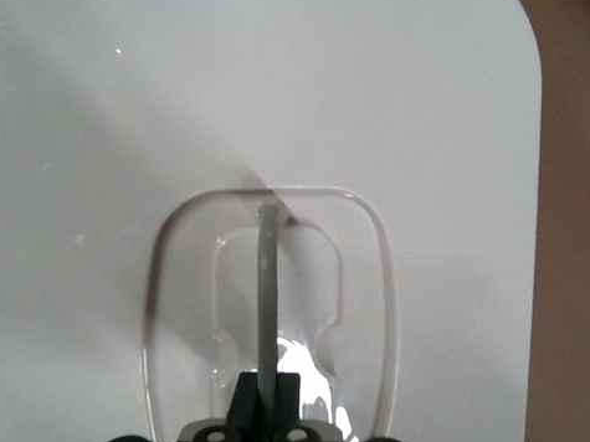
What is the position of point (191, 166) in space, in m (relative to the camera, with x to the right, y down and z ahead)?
(-0.043, -0.022, 0.200)

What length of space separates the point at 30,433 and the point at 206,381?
0.07 meters

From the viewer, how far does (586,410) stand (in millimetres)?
516

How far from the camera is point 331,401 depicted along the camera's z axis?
0.21 metres

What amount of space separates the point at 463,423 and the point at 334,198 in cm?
12.1

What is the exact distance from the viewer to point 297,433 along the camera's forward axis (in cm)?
11.7

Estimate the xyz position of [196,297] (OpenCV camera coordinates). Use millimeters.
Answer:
(-41, 32, 199)

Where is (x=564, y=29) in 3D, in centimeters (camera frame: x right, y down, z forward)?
(26.2, -18.6, 46.7)

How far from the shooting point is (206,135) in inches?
7.86

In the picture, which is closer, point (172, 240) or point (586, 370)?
point (172, 240)

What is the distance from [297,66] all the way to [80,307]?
13.3 cm

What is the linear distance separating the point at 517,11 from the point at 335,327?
0.16 meters

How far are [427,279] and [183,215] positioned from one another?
0.367 feet

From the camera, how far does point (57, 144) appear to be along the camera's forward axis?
0.19m

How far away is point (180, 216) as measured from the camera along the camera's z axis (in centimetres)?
20.0

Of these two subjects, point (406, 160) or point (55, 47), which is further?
point (406, 160)

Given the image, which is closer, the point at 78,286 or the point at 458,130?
the point at 78,286

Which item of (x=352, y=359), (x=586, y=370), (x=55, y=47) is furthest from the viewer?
(x=586, y=370)

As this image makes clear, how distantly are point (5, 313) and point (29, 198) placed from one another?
0.151 feet

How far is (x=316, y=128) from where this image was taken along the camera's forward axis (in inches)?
8.18

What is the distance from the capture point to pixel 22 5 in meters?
0.18

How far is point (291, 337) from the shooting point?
20.3 centimetres

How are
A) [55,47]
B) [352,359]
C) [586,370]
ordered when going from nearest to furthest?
[55,47], [352,359], [586,370]
